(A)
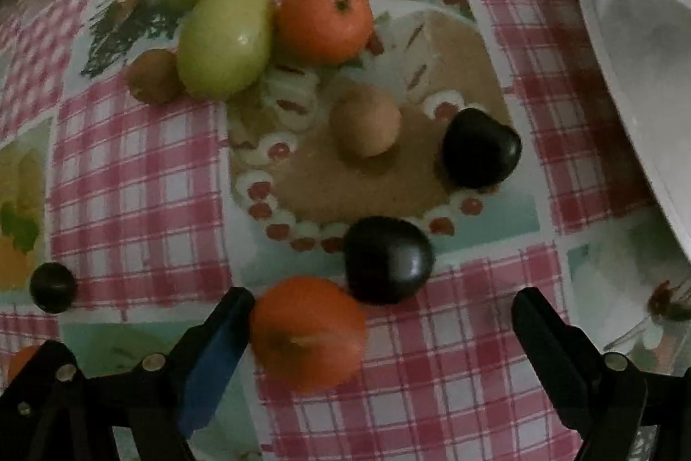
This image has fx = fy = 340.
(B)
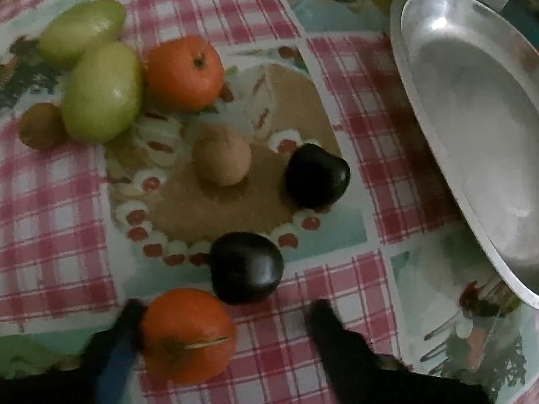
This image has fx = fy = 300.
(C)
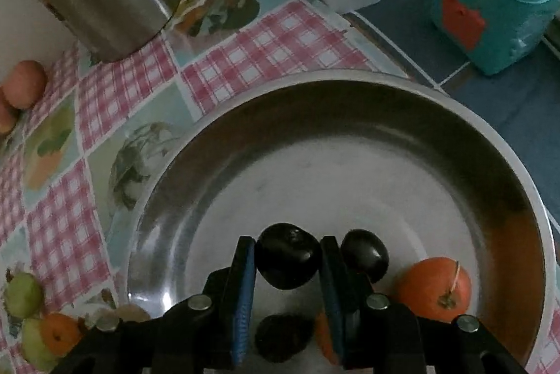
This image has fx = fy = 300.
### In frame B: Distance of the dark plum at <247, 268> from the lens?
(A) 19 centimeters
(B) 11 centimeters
B

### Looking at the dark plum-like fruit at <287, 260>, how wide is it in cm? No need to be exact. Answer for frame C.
3 centimeters

